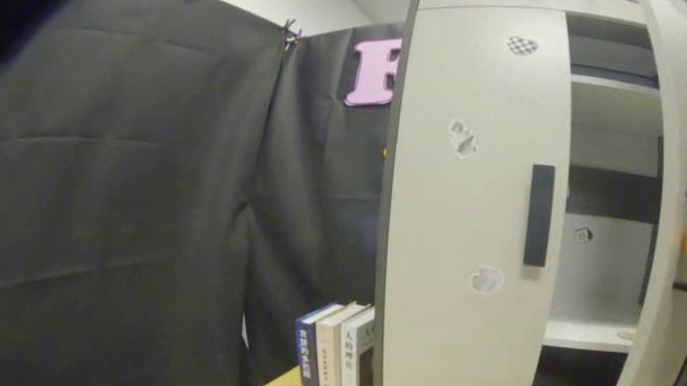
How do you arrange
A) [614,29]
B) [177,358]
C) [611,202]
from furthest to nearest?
[177,358], [611,202], [614,29]

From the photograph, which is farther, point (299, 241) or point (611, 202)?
point (299, 241)

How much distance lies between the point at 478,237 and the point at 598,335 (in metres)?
0.28

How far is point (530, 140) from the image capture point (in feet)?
1.32

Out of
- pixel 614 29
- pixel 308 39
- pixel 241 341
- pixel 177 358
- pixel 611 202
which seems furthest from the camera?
pixel 308 39

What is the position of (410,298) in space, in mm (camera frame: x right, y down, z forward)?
(99, 184, 479)

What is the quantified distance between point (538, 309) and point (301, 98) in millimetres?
1118

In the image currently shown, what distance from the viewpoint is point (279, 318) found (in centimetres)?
113.0

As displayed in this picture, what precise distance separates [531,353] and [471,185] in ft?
0.99

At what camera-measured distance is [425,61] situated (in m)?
0.49

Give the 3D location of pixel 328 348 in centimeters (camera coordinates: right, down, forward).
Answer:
(-4.5, 34.7, 60.4)

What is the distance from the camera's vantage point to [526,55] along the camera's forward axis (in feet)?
1.35

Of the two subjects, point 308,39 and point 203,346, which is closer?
point 203,346

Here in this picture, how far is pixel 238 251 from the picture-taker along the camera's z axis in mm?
1123

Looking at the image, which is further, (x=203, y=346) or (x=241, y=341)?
(x=241, y=341)

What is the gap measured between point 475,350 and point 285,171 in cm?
91.3

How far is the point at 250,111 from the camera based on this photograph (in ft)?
3.90

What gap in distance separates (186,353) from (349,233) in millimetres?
729

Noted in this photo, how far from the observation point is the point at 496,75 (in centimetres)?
43.4

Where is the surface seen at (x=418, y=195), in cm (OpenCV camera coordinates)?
(11.0, 0.3, 48.2)

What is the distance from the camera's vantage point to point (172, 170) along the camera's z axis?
0.97 meters

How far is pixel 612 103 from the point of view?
0.42 metres

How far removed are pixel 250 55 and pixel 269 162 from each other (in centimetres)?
51.0
